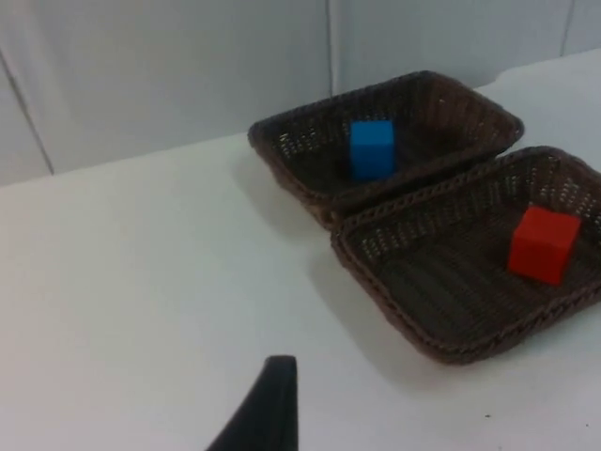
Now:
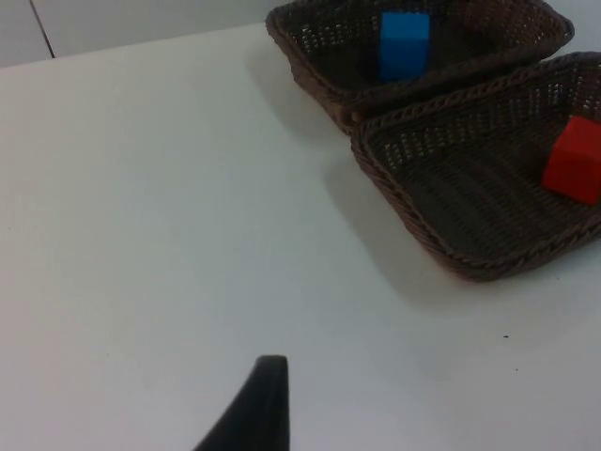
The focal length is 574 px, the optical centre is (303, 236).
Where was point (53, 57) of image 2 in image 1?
[52, 174]
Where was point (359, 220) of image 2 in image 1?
[343, 311]
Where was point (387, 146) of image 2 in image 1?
[364, 241]
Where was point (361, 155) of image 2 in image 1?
[340, 252]
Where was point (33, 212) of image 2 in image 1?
[36, 323]
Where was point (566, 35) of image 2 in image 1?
[517, 132]
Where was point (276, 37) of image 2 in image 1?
[257, 148]
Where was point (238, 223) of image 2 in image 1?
[229, 321]
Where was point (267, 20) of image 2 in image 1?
[249, 133]
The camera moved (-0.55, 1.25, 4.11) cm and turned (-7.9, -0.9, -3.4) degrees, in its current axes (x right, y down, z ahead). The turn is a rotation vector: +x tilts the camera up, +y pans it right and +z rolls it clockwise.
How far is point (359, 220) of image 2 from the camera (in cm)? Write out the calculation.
Match in image 1: (343, 311)
Lens distortion: small
With the camera's turn undone = (343, 311) rotated by (7.9, 0.9, 3.4) degrees = (350, 234)
Parallax in y = 234 - 220 = 14 px
Pixels from centre = 234 - 236 = -2 px
Depth = (focal length * move down - pixels from centre * move ahead) / parallax = (574 * 1.25 - (-2) * 4.11) / 14 = (717.5 - (-8.22)) / 14 = 725.72 / 14 = 51.8 cm
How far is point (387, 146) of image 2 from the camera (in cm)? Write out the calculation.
Match in image 1: (364, 241)
Lens distortion: small
With the camera's turn undone = (364, 241) rotated by (7.9, 0.9, 3.4) degrees = (376, 165)
Parallax in y = 165 - 146 = 19 px
Pixels from centre = 165 - 236 = -71 px
Depth = (focal length * move down - pixels from centre * move ahead) / parallax = (574 * 1.25 - (-71) * 4.11) / 19 = (717.5 - (-291.81)) / 19 = 1009.31 / 19 = 53.1 cm
